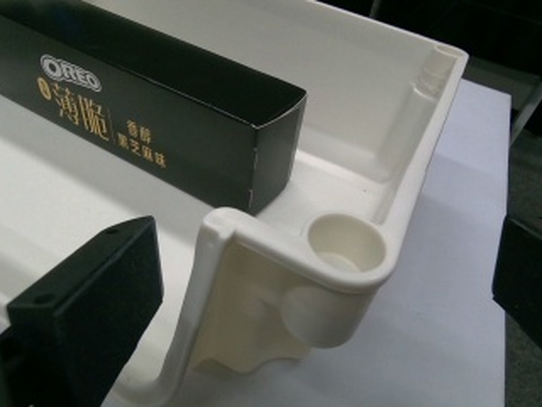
(1) Depth of the spot at pixel [209, 77] from the viewer? Round it.
Solution: 7 inches
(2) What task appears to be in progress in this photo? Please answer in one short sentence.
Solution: A gripper appears to be positioned to pick up a packaged item from a container or to place it there.
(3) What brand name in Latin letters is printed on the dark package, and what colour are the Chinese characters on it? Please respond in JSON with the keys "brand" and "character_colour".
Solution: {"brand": "OREO", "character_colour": "gold"}
(4) The spot at pixel [495, 197] vs the spot at pixel [478, 260]: is the first one farther from the camera?
Solution: yes
(5) Estimate how far from the lens the spot at pixel [507, 280] is. Round it.
Solution: 3 inches
(6) If you measured from the camera, how much farther would the spot at pixel [447, 195] be than the spot at pixel [56, 202]? Round it.
Solution: 2 inches
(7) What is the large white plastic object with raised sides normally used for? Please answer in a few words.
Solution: Holding or storing items.
